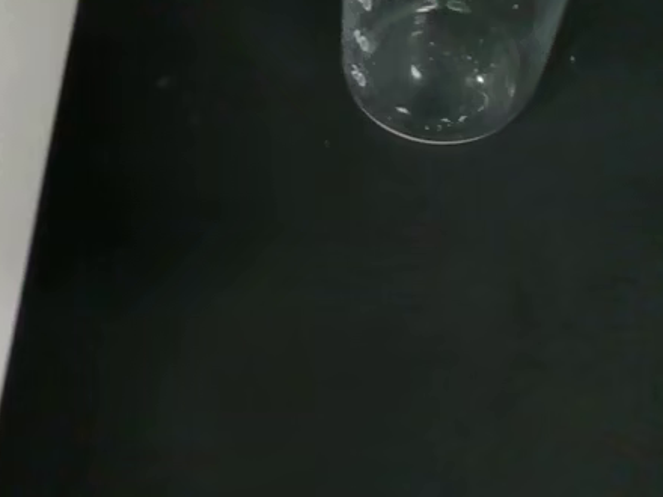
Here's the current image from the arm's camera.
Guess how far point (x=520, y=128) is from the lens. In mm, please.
232 mm
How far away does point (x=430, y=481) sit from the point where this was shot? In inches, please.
7 in
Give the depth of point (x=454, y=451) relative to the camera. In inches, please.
8 in
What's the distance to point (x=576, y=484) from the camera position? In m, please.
0.19 m
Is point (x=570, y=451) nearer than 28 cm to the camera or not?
Yes
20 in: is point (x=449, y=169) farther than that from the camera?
No
